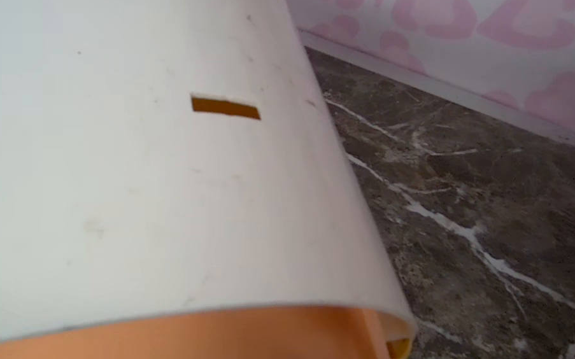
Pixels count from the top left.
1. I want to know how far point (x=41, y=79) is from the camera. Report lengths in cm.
About 11.7cm.
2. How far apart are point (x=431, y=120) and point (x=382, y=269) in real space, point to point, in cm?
Around 32.7cm, point to point.
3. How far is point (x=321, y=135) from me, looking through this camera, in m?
Point (x=321, y=135) sits about 0.156m away.
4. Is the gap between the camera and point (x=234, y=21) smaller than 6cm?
no
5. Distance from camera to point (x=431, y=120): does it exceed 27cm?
yes
